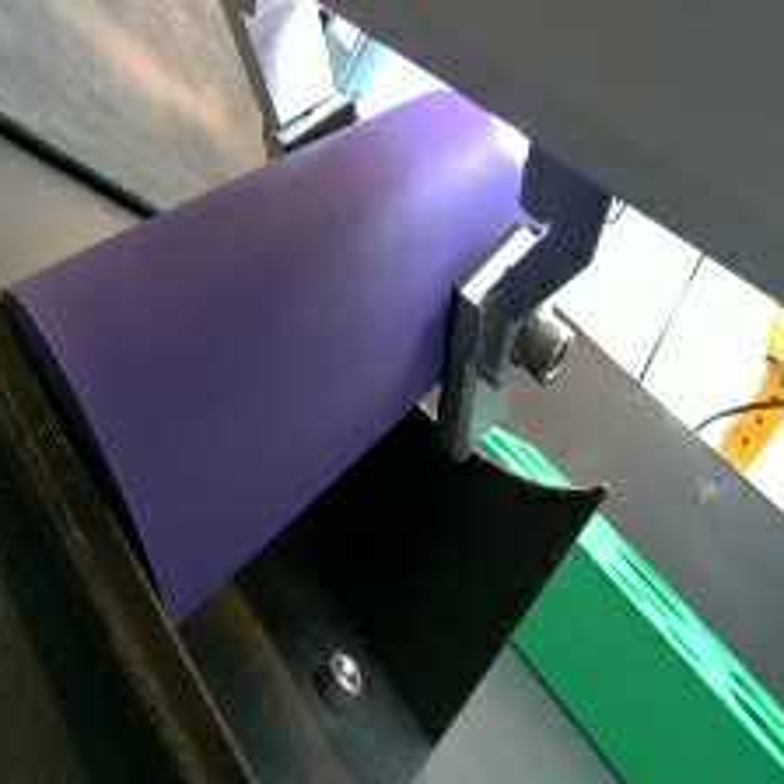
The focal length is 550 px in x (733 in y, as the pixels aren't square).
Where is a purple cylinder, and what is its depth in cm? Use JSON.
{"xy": [222, 358], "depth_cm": 8.7}
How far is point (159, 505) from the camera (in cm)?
8.1
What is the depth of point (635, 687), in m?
0.239
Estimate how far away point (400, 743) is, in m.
0.137
